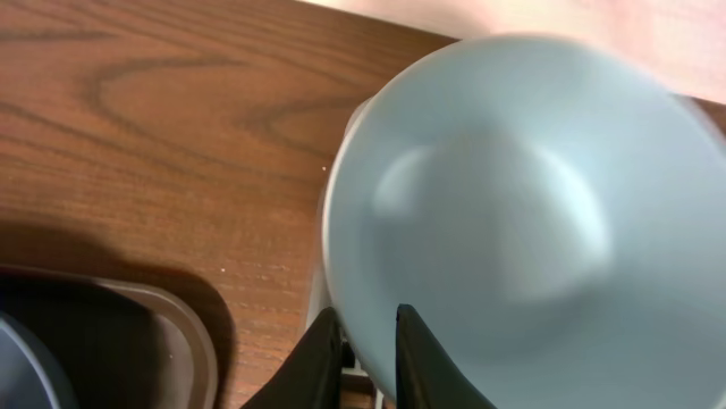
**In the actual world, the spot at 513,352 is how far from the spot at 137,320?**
approximately 19.1 cm

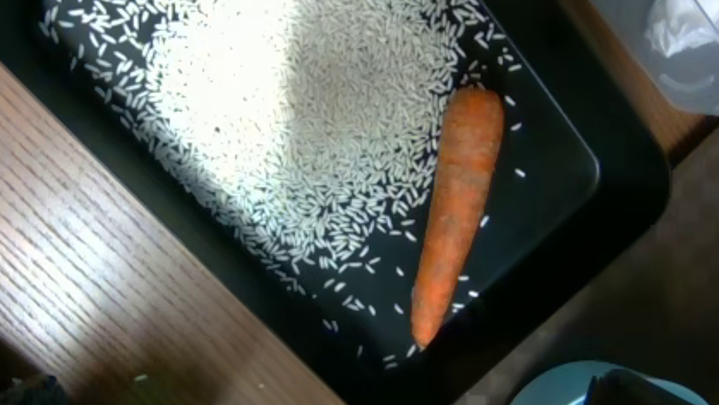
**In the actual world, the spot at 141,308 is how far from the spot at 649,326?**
approximately 27.9 cm

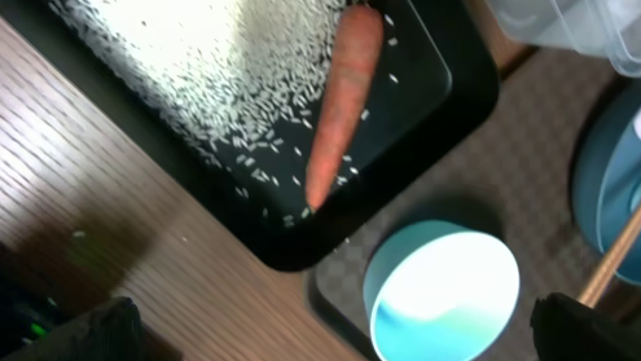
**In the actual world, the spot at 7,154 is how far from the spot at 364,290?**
approximately 24.3 cm

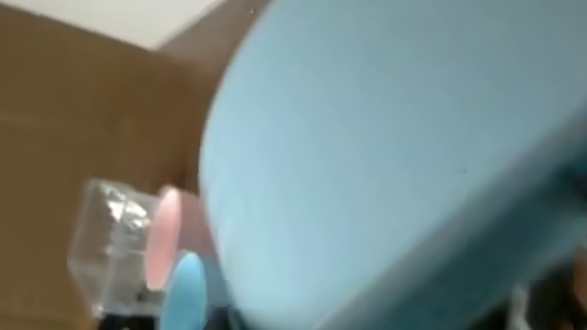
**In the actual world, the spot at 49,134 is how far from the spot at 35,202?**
approximately 14.0 cm

